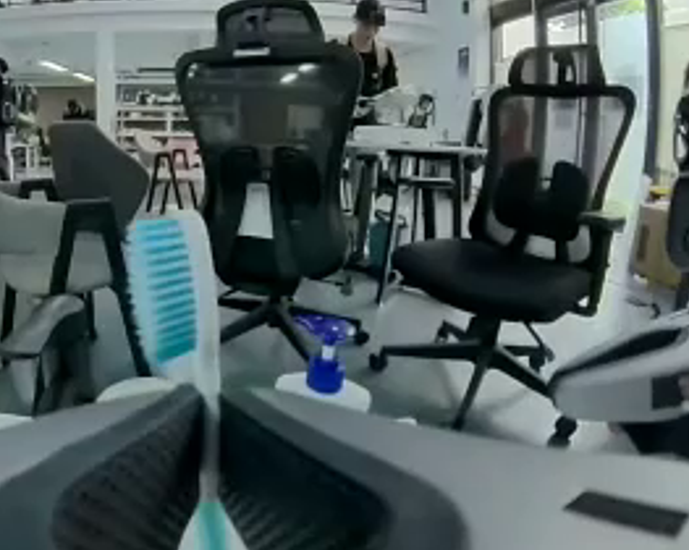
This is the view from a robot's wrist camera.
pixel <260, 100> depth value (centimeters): 96.4
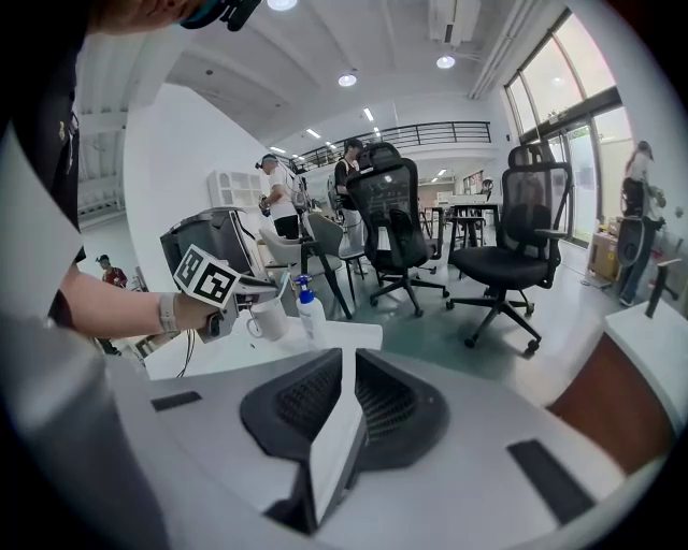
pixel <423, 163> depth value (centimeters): 421.4
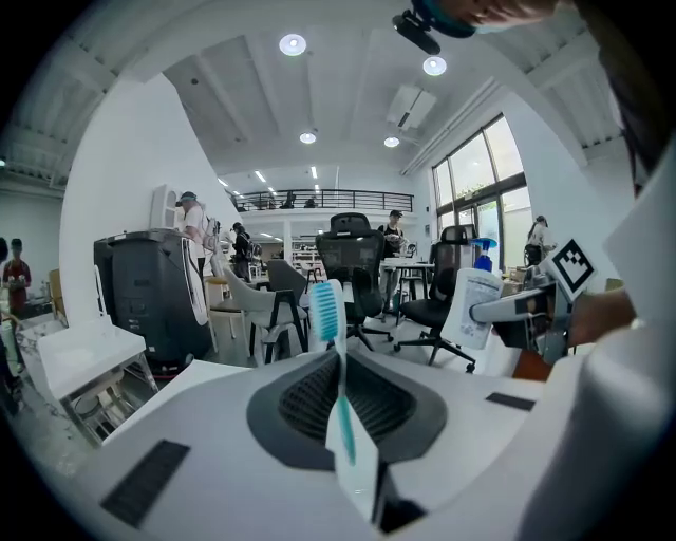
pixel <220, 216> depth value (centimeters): 279.6
